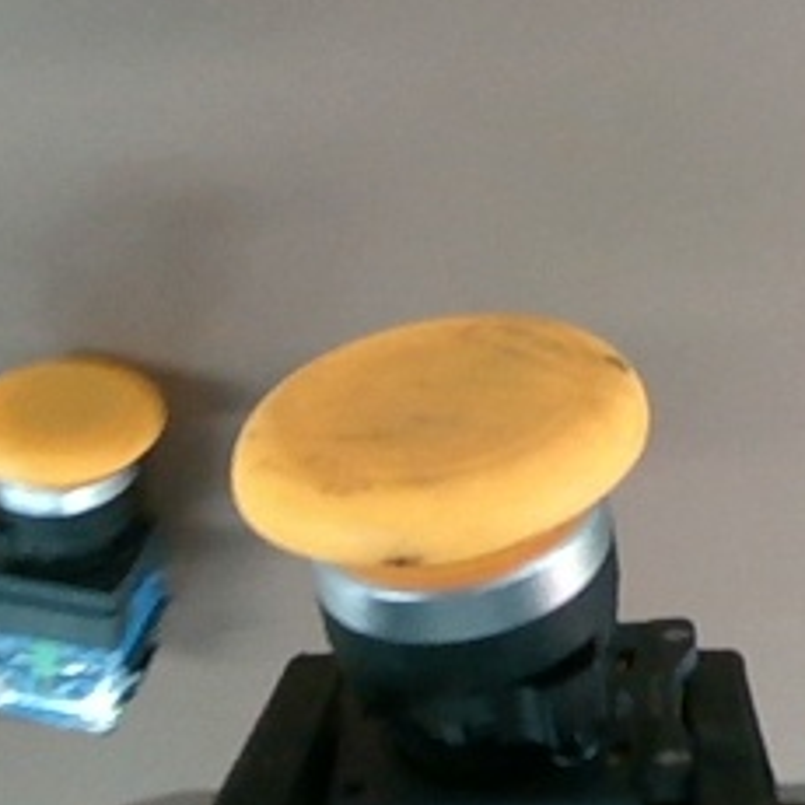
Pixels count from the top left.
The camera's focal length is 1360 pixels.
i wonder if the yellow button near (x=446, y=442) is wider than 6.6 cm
no
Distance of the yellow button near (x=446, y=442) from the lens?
13.1 cm
